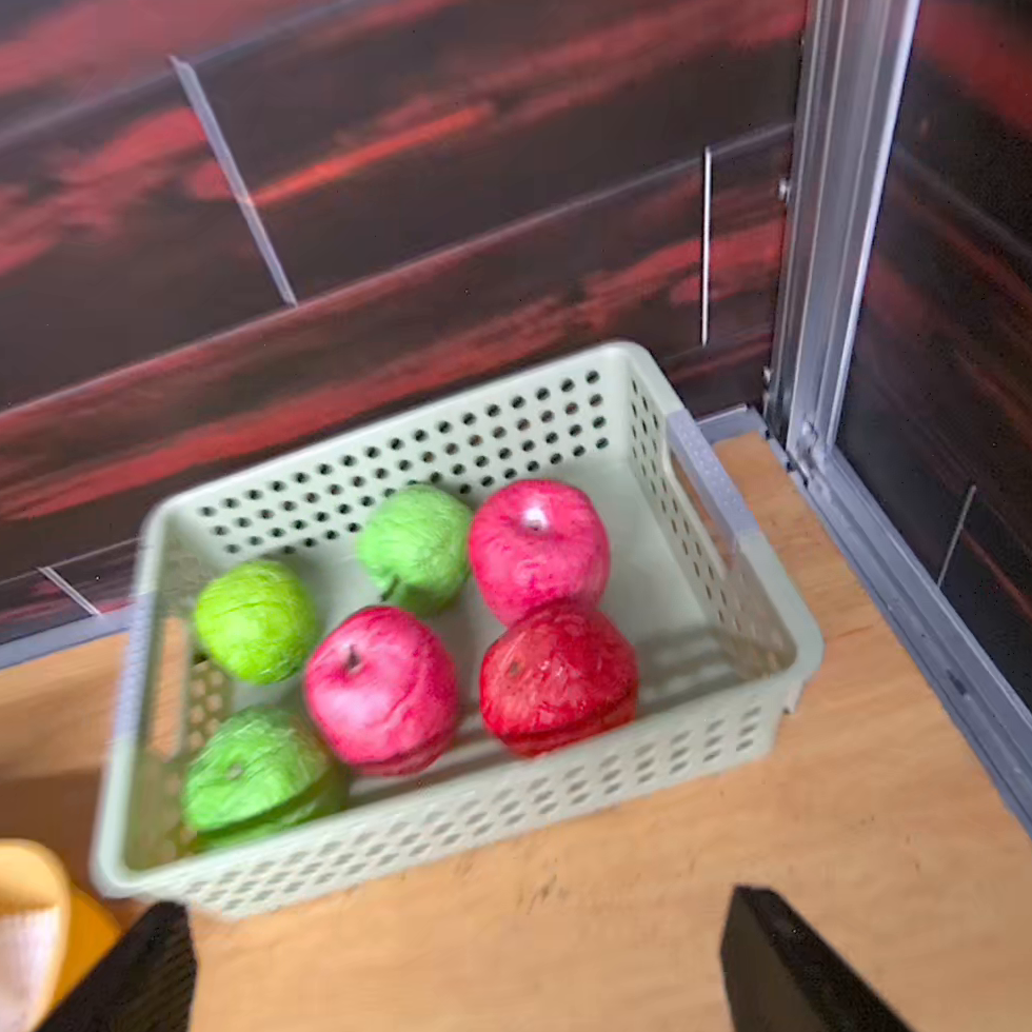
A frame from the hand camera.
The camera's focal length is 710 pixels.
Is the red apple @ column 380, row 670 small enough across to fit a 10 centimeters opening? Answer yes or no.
Yes
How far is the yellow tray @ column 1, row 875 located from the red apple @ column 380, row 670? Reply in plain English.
From the yellow tray @ column 1, row 875 to the red apple @ column 380, row 670 it is 20.0 centimeters.
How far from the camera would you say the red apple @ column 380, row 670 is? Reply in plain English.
The red apple @ column 380, row 670 sits 31.7 centimeters from the camera.
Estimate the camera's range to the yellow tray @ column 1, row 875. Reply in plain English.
The distance from the camera to the yellow tray @ column 1, row 875 is 32.8 centimeters.
